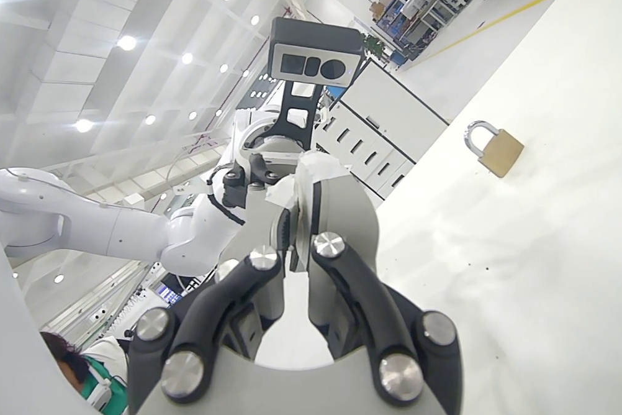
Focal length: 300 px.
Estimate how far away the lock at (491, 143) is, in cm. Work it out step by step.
Actual size ≈ 4.4 cm
Opposite edges: (478, 160), (503, 129)
Apparent size = √((503 − 478)² + (160 − 129)²) = 40 px
Distance from the camera = focal length × actual size / apparent size = 300 × 4.4 / 40 = 33.0 cm
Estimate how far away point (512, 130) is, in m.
0.362
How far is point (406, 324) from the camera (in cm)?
7.4
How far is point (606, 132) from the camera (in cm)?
23.1
